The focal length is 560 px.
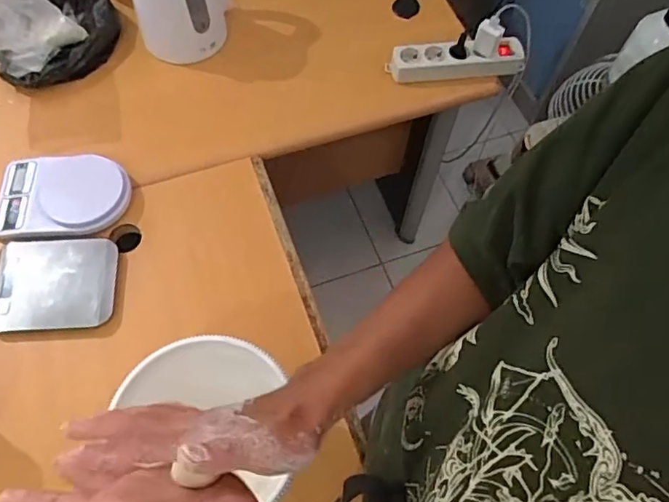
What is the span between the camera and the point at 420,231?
1.67 meters

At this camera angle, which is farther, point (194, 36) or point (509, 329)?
point (194, 36)

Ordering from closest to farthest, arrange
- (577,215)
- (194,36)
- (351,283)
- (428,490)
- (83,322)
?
1. (577,215)
2. (428,490)
3. (83,322)
4. (194,36)
5. (351,283)

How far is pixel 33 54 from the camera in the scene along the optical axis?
951mm

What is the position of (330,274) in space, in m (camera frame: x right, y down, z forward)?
(-0.011, 0.068, 1.607)

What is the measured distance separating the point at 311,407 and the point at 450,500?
0.385ft

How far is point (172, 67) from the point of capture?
0.98m

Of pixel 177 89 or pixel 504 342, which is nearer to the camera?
pixel 504 342

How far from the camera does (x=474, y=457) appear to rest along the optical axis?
369 mm

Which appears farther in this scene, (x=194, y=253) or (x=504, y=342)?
(x=194, y=253)

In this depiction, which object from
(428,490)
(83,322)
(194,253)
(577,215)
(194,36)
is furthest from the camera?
(194,36)

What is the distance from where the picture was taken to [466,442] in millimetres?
374

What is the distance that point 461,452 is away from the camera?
0.38 meters

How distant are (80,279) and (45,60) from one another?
0.41 meters

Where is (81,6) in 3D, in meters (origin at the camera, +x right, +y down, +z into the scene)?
(-0.448, -0.433, 0.981)

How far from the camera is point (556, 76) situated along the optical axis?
71.04 inches

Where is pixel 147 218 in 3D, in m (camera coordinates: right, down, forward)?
(-0.286, -0.050, 0.848)

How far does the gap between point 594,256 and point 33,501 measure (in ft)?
1.28

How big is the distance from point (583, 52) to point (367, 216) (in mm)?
891

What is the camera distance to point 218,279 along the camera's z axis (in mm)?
893

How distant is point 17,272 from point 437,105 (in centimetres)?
74.0

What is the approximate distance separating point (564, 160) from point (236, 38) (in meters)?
0.83

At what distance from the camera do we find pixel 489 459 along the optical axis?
1.176 ft
